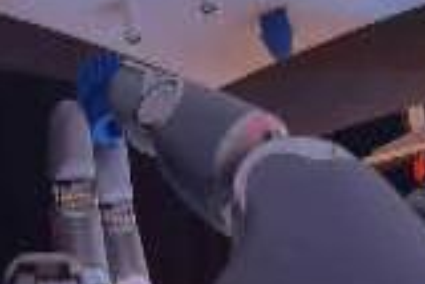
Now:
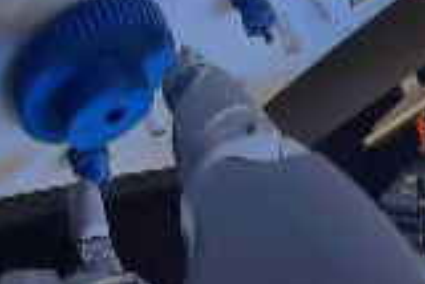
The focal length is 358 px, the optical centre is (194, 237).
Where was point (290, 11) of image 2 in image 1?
out of view
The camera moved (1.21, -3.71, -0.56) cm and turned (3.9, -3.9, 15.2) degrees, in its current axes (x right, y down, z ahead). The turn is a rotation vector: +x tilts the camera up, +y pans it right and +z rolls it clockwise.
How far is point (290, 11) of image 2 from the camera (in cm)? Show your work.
In image 1: out of view, so can't triangulate
Depth ≈ 16.5 cm
